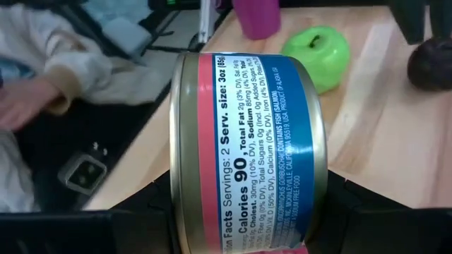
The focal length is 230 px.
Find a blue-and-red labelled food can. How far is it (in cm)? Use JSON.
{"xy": [248, 140], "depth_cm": 6.6}
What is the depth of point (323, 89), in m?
0.276
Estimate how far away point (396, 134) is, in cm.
24.5
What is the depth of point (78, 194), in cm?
33.8
